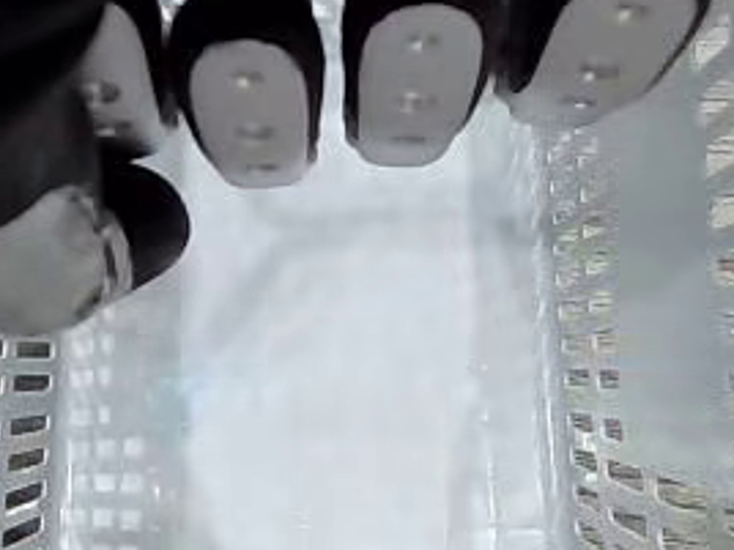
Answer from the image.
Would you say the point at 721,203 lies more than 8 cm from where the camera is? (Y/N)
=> Y
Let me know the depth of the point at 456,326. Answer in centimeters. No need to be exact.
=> 37 cm
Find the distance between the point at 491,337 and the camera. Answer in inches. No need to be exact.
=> 14 in
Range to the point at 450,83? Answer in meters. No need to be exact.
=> 0.09 m
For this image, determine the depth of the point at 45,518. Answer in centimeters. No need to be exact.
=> 34 cm
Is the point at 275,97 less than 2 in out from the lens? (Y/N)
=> N
